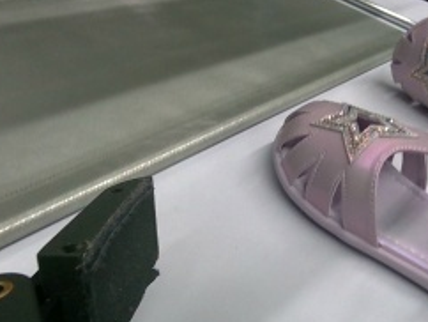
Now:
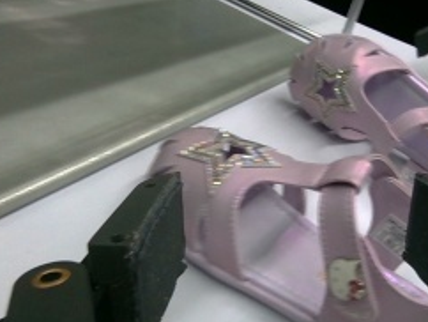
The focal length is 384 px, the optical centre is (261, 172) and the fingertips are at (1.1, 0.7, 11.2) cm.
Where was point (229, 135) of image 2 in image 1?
[355, 108]
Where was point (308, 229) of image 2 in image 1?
out of view
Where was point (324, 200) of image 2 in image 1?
out of view
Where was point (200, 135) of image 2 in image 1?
[328, 107]
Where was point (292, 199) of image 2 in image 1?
[412, 174]
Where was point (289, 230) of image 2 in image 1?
[412, 203]
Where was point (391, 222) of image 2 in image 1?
out of view
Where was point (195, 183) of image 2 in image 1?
[331, 151]
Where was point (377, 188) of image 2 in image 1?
out of view
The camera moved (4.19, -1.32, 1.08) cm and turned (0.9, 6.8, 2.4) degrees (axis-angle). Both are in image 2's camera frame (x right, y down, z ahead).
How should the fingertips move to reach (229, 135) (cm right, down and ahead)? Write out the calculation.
Match in image 1: (355, 108)
Lens distortion: small
Corrected for the turn = (355, 108) rotated by (-0.9, -6.8, -2.4) degrees = (305, 113)
Shift in x = 305 - 229 = 76 px
Pixels from centre = 305 - 261 = 44 px
Depth = (focal length * move right - pixels from centre * move ahead) / shift = (384 * 4.19 - 44 * 1.08) / 76 = (1608.96 - 47.52) / 76 = 1561.44 / 76 = 20.5 cm
Right of the camera = (x - centre x) * depth / focal length = (229 - 261) * 20.5 / 384 = -1.7 cm
Down from the camera = (y - centre y) * depth / focal length = (135 - 172) * 20.5 / 384 = -2.0 cm
Offset = (right, down, depth) - fingertips = (-1.7, -2.0, 20.5) - (1.1, 0.7, 11.2) = (-2.8, -2.7, 9.3) cm
Is that point where the fingertips would close? no
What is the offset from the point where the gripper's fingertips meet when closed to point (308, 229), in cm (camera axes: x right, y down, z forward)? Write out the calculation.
Match in image 1: out of view, so can't triangulate
Estimated depth: about 20.6 cm
Right of the camera = (x - centre x) * depth / focal length = (308 - 261) * 20.6 / 384 = 2.5 cm
Down from the camera = (y - centre y) * depth / focal length = (229 - 172) * 20.6 / 384 = 3.1 cm
Offset = (right, down, depth) - fingertips = (2.5, 3.1, 20.6) - (1.1, 0.7, 11.2) = (1.4, 2.4, 9.4) cm
Is that point where the fingertips would close? no
